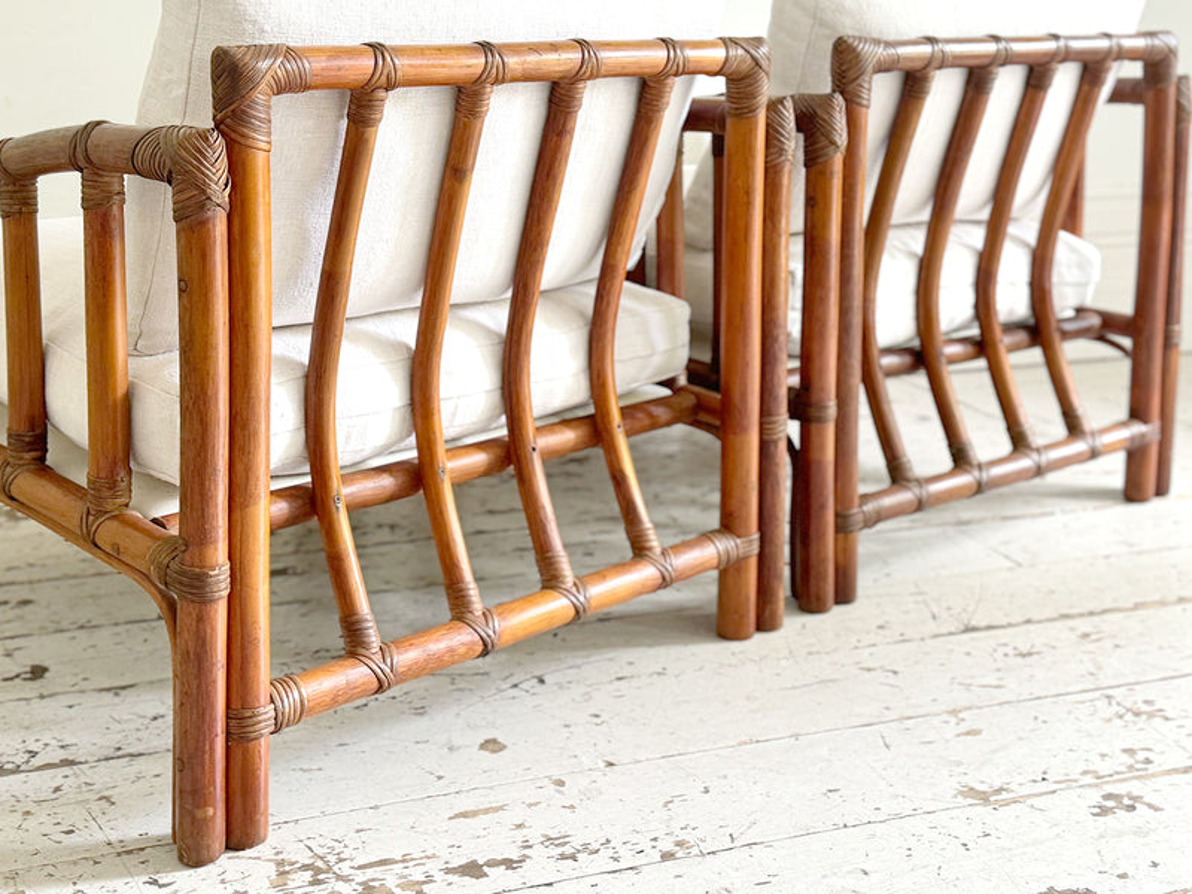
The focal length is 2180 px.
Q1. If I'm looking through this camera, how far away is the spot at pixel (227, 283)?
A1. ~190 cm.

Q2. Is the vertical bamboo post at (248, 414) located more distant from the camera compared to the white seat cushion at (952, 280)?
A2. No.

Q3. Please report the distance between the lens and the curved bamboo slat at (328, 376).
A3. ~205 cm.

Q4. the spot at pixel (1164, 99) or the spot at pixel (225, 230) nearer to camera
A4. The spot at pixel (225, 230).

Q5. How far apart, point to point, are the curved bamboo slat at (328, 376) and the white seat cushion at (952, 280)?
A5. ~95 cm.

